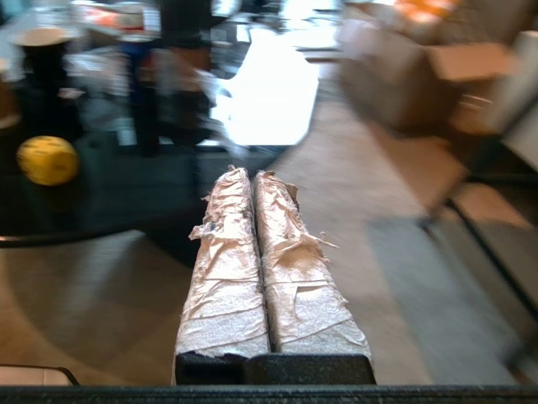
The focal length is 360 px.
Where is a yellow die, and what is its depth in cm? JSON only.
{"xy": [47, 159], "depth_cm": 47.0}
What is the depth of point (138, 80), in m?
0.620
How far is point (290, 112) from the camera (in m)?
0.661
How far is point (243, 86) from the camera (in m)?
0.730
